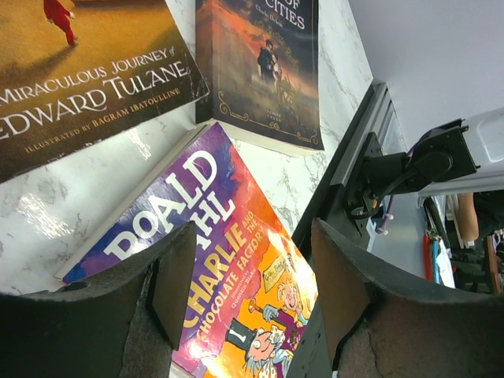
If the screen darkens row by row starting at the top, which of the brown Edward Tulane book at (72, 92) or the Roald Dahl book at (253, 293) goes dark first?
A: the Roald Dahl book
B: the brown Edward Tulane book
B
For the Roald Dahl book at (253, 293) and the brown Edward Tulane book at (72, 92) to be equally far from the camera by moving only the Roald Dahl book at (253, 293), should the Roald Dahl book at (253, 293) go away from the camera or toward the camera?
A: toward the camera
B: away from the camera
A
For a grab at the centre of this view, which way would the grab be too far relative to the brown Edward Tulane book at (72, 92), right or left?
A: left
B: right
B
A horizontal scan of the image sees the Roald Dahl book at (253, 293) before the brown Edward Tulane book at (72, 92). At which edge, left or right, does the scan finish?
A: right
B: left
B
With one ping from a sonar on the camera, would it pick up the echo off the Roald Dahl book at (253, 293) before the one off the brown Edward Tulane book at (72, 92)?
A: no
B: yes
A
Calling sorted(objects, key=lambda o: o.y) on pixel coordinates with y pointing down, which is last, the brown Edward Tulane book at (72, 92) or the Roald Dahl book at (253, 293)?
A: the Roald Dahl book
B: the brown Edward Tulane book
A
